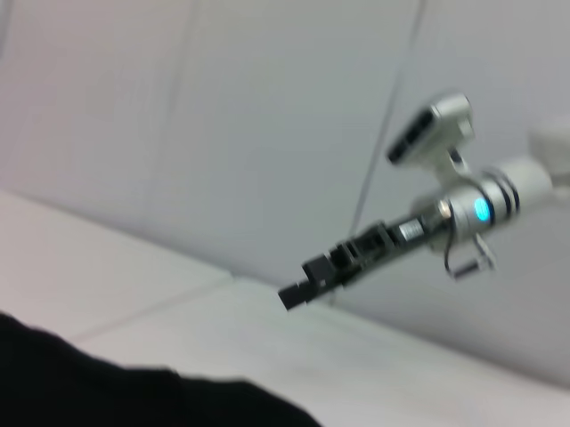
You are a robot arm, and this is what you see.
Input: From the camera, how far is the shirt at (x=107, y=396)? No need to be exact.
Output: 468 mm
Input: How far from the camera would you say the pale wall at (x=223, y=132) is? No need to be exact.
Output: 950 mm
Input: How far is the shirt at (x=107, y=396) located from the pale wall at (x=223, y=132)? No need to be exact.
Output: 570 mm
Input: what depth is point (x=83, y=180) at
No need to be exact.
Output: 1047 mm
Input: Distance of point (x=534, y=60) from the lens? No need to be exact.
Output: 793 mm
